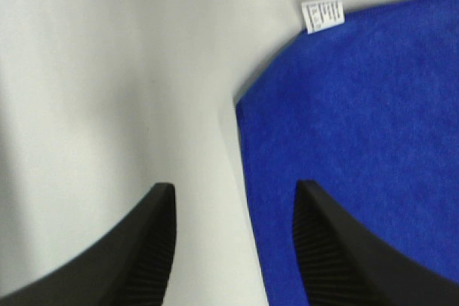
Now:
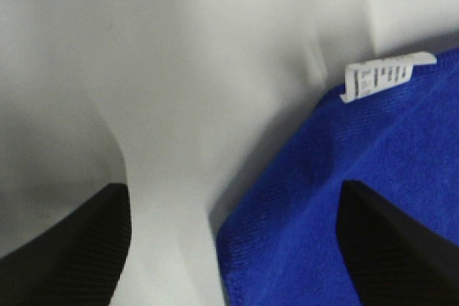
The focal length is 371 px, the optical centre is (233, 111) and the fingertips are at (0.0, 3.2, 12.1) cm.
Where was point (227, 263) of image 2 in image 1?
[242, 120]
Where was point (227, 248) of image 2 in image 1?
[241, 111]
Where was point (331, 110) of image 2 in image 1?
[301, 40]
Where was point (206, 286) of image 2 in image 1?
[231, 147]
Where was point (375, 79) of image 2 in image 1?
[321, 16]
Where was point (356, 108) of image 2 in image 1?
[314, 37]
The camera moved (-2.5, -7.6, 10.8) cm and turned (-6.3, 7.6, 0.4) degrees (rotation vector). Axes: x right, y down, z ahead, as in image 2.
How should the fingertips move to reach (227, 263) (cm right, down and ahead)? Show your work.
Same point in image 1: (242, 120)
Lens distortion: small
Without the rotation = (242, 120) rotated by (6.3, -7.6, -0.4) degrees = (192, 79)
Disparity in y = 79 - 263 = -184 px
Pixels from centre = 79 - 111 = -32 px
Depth = (focal length * move down - pixels from centre * move ahead) / disparity = (371 * (-7.6) - (-32) * 10.8) / (-184) = (-2819.6 - (-345.6)) / (-184) = -2474 / (-184) = 13.4 cm
Right of the camera = (x - centre x) * depth / focal length = (227 - 233) * 13.4 / 371 = -0.2 cm
Down from the camera = (y - centre y) * depth / focal length = (263 - 111) * 13.4 / 371 = 5.5 cm
From the fingertips = (right, down, depth) - fingertips = (-0.2, 5.5, 13.4) - (0.0, 3.2, 12.1) = (-0.2, 2.3, 1.3) cm
Between the fingers? no
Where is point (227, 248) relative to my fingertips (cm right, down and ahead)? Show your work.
Same point in image 1: (241, 111)
Lens distortion: small
Without the rotation = (241, 111) rotated by (6.3, -7.6, -0.4) degrees = (191, 70)
Disparity in y = 70 - 248 = -178 px
Pixels from centre = 70 - 111 = -41 px
Depth = (focal length * move down - pixels from centre * move ahead) / disparity = (371 * (-7.6) - (-41) * 10.8) / (-178) = (-2819.6 - (-442.8)) / (-178) = -2376.8 / (-178) = 13.4 cm
Right of the camera = (x - centre x) * depth / focal length = (227 - 233) * 13.4 / 371 = -0.2 cm
Down from the camera = (y - centre y) * depth / focal length = (248 - 111) * 13.4 / 371 = 4.9 cm
From the fingertips = (right, down, depth) - fingertips = (-0.2, 4.9, 13.4) - (0.0, 3.2, 12.1) = (-0.2, 1.7, 1.3) cm
Between the fingers? no
